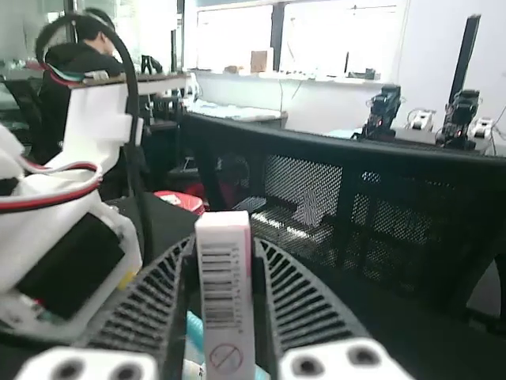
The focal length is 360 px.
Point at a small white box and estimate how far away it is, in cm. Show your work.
Location: (223, 301)
Opposite edges: (201, 296), (251, 295)
Span in the image = sqrt((251 - 201)^2 + (296 - 295)^2) = 50 px
Physical span ≈ 1.7 cm
Distance from the camera = focal length * physical span / span in the image = 360 * 1.7 / 50 = 12.2 cm
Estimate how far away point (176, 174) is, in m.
1.681
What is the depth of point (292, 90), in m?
2.456
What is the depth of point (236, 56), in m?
2.773
